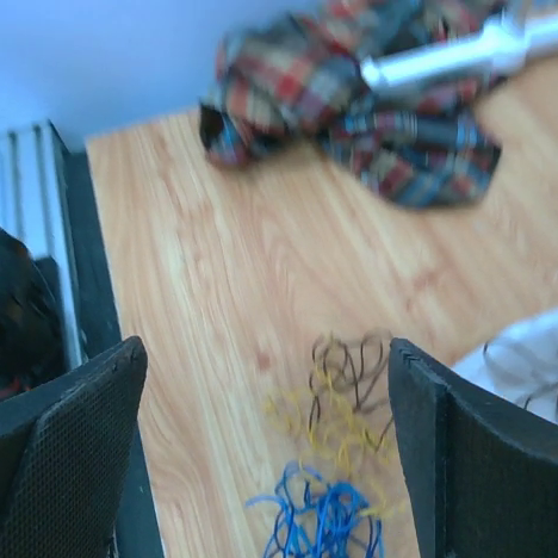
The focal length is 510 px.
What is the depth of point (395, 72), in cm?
55.2
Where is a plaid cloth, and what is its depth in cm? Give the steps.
Location: (410, 143)
Edge pixels: (203, 103), (470, 103)
Span in pixels = 470 - 203 = 267 px
Real span ≈ 27.3 cm
Distance from the camera = focal length * real span / span in pixels = 510 * 27.3 / 267 = 52.1 cm
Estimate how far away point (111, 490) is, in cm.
12.0
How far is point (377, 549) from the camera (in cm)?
36.6
